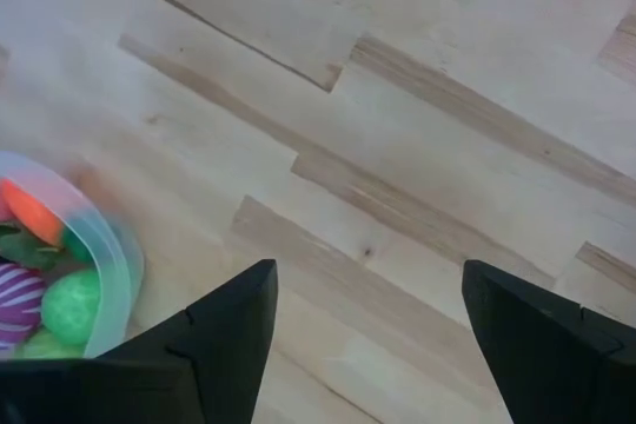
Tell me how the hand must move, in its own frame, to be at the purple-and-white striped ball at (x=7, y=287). 24.0 cm left, 8.4 cm down and 12.7 cm forward
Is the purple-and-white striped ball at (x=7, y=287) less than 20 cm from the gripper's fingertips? no
